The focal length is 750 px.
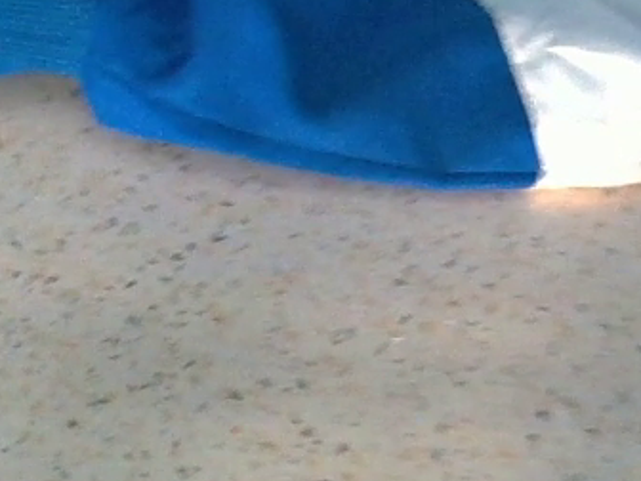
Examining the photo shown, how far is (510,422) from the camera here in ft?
0.617

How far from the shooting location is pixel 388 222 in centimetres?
21.7

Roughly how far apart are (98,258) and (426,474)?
10.6 centimetres

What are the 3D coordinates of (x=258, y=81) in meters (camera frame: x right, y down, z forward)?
(-0.017, -0.045, 0.213)

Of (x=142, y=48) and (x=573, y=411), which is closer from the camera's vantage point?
(x=573, y=411)

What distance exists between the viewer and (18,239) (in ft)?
0.695

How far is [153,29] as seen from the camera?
21.9 centimetres

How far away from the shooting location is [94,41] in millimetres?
213

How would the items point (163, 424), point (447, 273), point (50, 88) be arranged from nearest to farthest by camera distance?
point (163, 424)
point (447, 273)
point (50, 88)

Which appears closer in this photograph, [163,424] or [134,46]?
[163,424]

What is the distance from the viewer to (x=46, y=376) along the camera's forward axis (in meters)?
0.193

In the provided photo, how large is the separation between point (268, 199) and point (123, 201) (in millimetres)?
42

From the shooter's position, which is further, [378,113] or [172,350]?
[378,113]

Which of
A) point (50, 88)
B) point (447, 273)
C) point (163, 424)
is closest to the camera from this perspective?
point (163, 424)

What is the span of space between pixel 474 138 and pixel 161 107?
0.090 meters

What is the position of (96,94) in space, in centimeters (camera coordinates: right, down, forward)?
(-6.2, -4.1, 21.3)

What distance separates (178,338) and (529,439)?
9.5cm

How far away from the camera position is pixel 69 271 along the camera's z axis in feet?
0.680

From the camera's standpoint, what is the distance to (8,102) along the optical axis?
0.236 metres

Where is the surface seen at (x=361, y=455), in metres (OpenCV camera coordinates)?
(0.010, 0.053, 0.184)

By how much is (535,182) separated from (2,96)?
16.5 centimetres

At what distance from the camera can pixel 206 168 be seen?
22.5 centimetres

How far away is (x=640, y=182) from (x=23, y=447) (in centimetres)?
18.9
